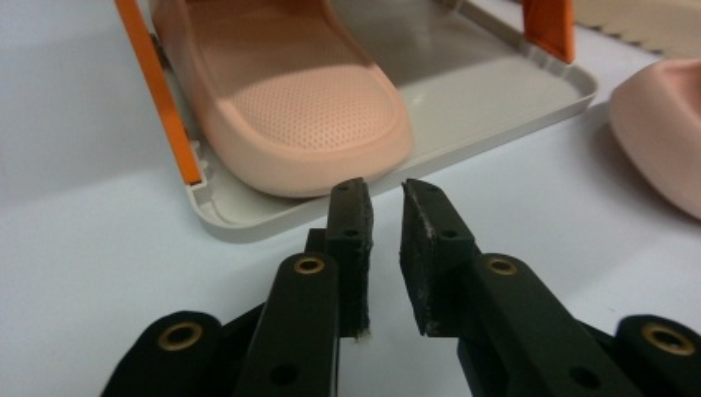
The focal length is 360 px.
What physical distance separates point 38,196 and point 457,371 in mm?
188

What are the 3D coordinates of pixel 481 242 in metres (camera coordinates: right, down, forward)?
(0.057, 0.019, 0.155)

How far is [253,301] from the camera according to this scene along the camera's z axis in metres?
0.134

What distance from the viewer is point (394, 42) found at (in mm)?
251

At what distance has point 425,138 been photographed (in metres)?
0.191

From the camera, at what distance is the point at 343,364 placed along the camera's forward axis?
4.78 inches

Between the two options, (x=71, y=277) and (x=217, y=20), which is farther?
(x=217, y=20)

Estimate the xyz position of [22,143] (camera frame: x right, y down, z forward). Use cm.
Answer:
(-16.3, -2.8, 17.6)

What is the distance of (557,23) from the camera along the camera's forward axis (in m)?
0.226

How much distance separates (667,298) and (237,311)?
0.554 ft

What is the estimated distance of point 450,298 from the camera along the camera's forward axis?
8.1cm

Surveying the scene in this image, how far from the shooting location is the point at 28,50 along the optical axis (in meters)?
0.226

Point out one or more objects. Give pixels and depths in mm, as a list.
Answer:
- pink slide (290, 100): 145 mm

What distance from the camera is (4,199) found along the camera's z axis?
0.155m

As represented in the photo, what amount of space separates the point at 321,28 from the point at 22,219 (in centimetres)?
16.4

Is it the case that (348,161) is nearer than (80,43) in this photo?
Yes

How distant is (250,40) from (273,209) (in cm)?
9.2

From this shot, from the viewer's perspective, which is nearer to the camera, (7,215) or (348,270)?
(348,270)
